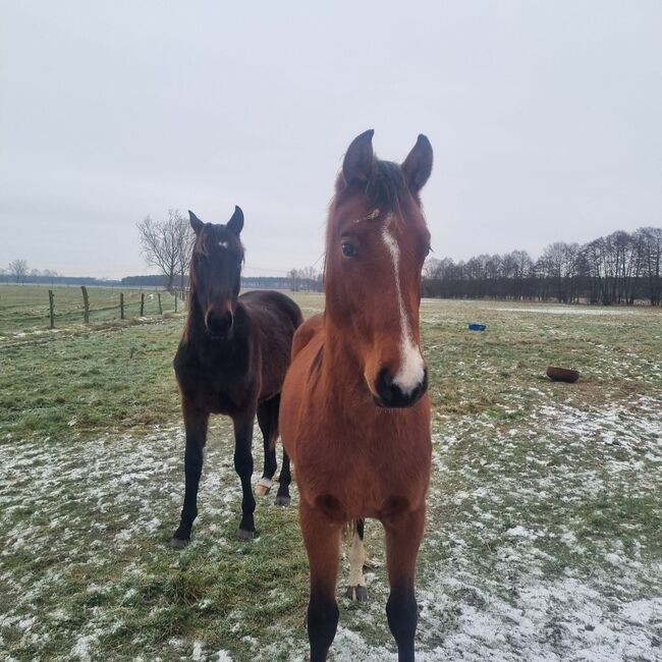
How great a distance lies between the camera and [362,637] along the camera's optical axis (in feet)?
8.46

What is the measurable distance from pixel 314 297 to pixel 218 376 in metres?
48.3

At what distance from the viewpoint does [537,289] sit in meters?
56.8

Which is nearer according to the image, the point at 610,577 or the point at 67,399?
the point at 610,577

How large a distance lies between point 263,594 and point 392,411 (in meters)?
1.91

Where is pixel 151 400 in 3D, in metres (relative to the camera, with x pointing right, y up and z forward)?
(-3.16, -1.23, 7.27)

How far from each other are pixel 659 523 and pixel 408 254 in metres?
3.86

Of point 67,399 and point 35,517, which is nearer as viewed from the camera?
point 35,517

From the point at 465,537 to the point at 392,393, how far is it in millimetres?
2827

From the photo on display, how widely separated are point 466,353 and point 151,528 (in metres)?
9.63

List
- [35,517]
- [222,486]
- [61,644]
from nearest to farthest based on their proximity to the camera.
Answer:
[61,644] → [35,517] → [222,486]

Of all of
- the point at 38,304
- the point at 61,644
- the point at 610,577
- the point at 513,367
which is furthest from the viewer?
the point at 38,304

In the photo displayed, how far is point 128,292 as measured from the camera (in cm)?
5719

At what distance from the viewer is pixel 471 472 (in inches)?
185

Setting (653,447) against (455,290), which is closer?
(653,447)

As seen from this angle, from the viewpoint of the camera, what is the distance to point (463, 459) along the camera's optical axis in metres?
5.01

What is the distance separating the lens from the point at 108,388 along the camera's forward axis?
7914 mm

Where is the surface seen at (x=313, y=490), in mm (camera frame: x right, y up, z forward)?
(-88, -788, 2045)

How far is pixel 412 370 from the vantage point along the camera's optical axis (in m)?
1.37

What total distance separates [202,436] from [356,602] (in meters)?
1.90

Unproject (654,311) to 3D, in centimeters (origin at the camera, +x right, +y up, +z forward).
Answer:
(2862, 176, 3662)

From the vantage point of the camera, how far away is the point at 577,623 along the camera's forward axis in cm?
263

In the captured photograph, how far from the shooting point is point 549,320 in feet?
74.2
